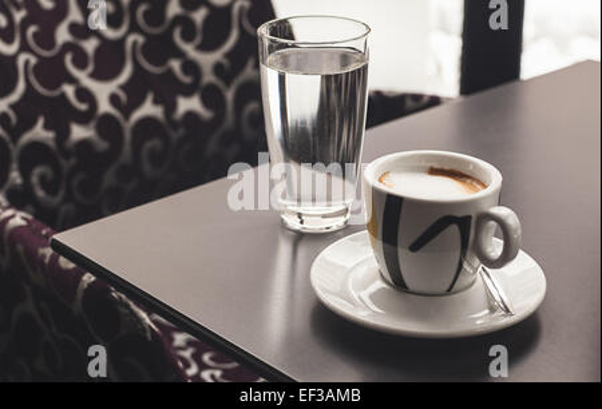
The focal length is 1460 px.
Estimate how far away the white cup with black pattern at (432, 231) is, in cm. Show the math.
Opposite edges: (366, 224), (521, 224)
Physical size ≈ 9.9 cm
Apparent size = 521 − 366 = 155 px
Depth = focal length × physical size ÷ apparent size = 1460 × 9.9 ÷ 155 = 93.3 cm
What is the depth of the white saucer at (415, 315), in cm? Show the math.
Opposite edges: (310, 271), (542, 302)
Physical size ≈ 15.3 cm
Apparent size = √((542 − 310)² + (302 − 271)²) = 234 px
Depth = focal length × physical size ÷ apparent size = 1460 × 15.3 ÷ 234 = 95.5 cm
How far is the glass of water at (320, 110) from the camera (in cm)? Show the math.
Opposite edges: (314, 14), (314, 232)
Physical size ≈ 15.7 cm
Apparent size = 232 − 14 = 218 px
Depth = focal length × physical size ÷ apparent size = 1460 × 15.7 ÷ 218 = 105.1 cm
